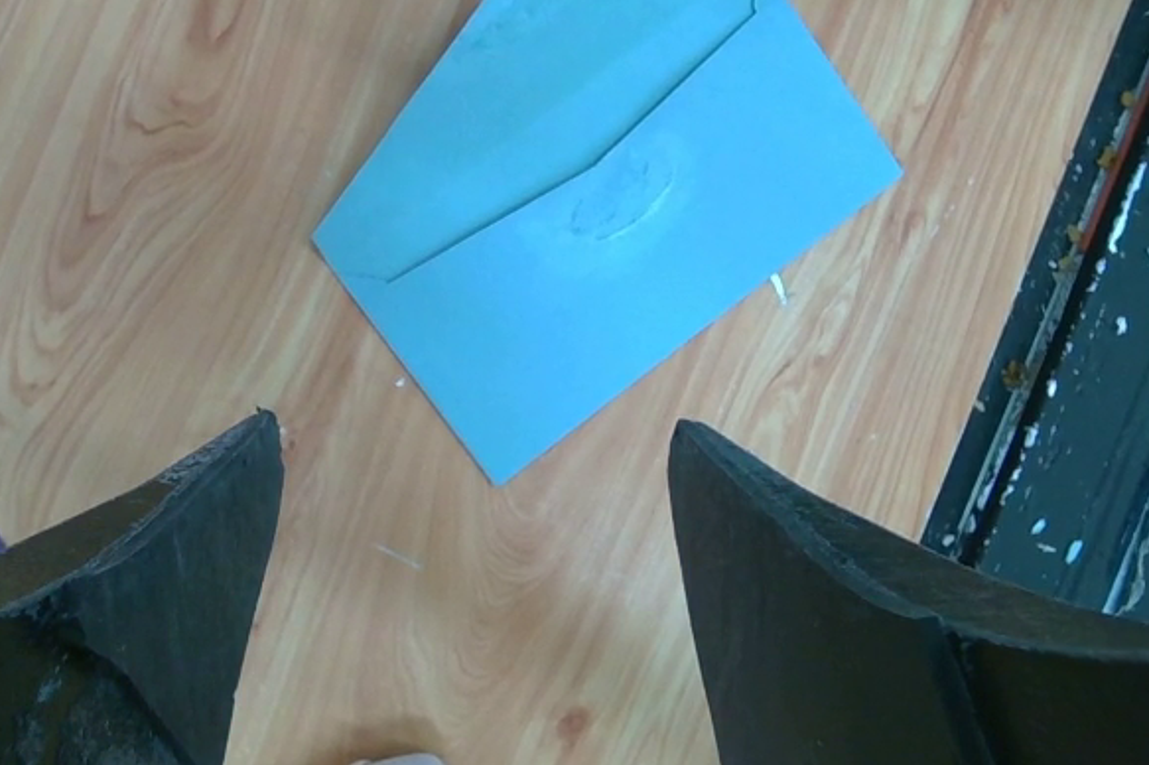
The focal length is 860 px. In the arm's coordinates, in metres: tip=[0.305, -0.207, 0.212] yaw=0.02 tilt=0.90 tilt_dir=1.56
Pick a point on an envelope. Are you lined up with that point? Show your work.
Envelope: at (631, 148)
Going straight down, the gripper lands at: (450, 381)
Error right in the image ≈ 0.073 m
Error up in the image ≈ 0.097 m
Image right, in the arm's axes = (cos(yaw), sin(yaw)) = (cos(0.02), sin(0.02)) = (1.000, 0.020)
Image up, in the arm's axes = (-sin(yaw), cos(yaw)) = (-0.020, 1.000)
Move = error right · image right + error up · image up = 0.073 · (1.000, 0.020) + 0.097 · (-0.020, 1.000) = (0.071, 0.098) m
New position = tip + move = (0.305, -0.207) + (0.071, 0.098) = (0.376, -0.109) m
Length of the move = √(0.071² + 0.098²) = 0.121 m
Lined up (within 0.02 m)? 0.121 ≥ 0.02, so no
